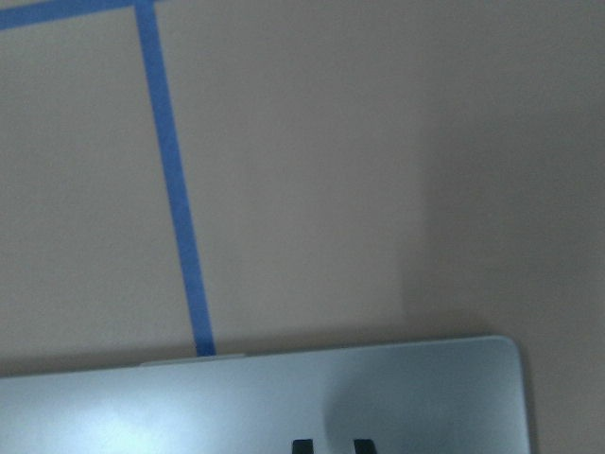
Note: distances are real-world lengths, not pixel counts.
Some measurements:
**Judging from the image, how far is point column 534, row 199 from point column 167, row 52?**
185 mm

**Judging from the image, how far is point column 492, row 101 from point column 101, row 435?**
253 mm

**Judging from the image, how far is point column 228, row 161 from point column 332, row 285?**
79 mm

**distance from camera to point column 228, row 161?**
214 mm

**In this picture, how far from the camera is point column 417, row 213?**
207 mm

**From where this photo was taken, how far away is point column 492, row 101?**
198 mm

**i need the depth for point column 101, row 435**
227 mm

